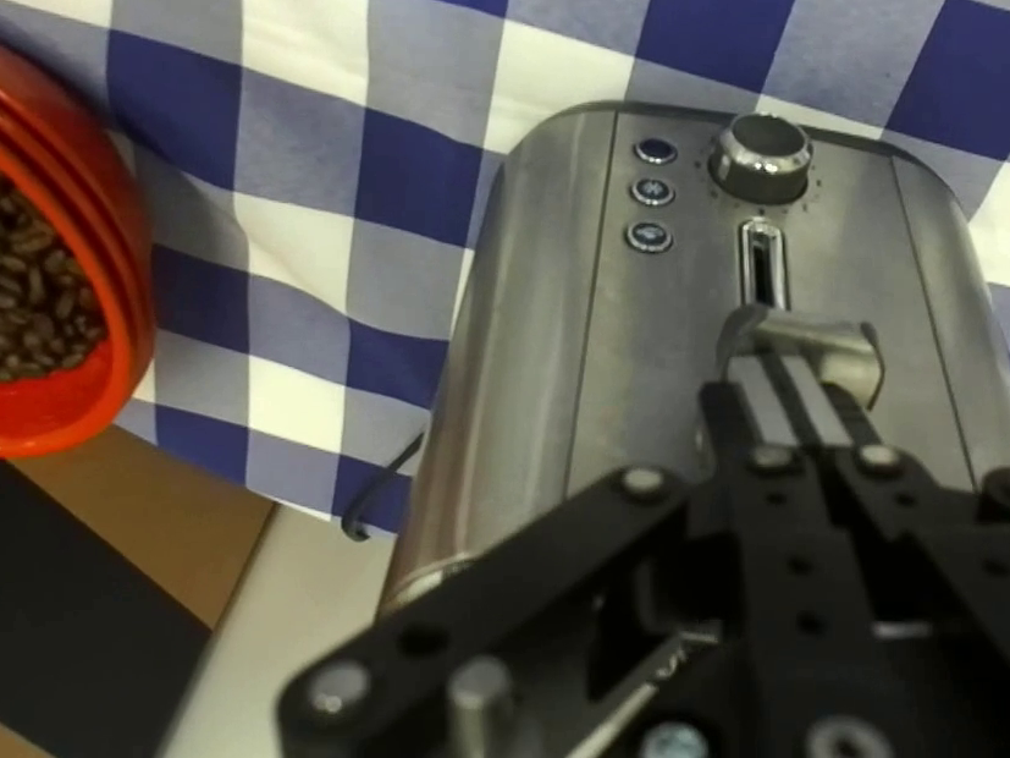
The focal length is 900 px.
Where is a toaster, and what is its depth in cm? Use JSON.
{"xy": [690, 221], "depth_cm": 23.5}
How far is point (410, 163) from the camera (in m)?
0.311
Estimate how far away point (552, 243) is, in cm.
23.2
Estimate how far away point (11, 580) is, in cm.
66.7
